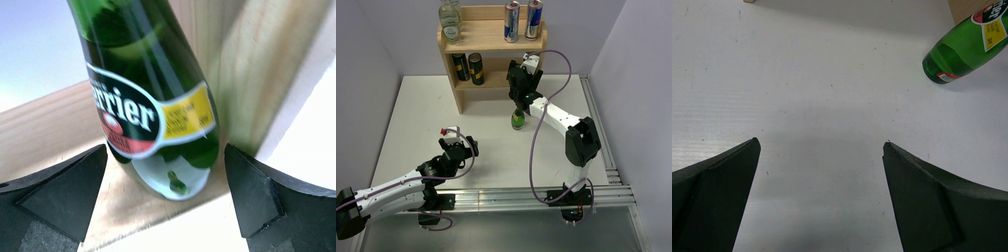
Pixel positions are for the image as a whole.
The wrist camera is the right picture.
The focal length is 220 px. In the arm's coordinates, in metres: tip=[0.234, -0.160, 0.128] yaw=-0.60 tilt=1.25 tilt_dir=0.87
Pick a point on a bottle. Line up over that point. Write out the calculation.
Bottle: at (966, 43)
Spot straight below the gripper: (795, 168)
Offset right in the image: about 0.202 m
Offset up in the image: about 0.160 m
Image right, in the arm's axes = (cos(yaw), sin(yaw)) = (cos(-0.60), sin(-0.60)) = (0.825, -0.565)
Image up, in the arm's axes = (-sin(yaw), cos(yaw)) = (0.565, 0.825)
Move = offset right * image right + offset up * image up = 0.202 * (0.825, -0.565) + 0.160 * (0.565, 0.825) = (0.257, 0.018) m
Goal = tip + move = (0.234, -0.160) + (0.257, 0.018) = (0.491, -0.142) m
Length of the move = sqrt(0.257^2 + 0.018^2) = 0.258 m
Lined up already (within 0.02 m)? 0.258 >= 0.02, so no
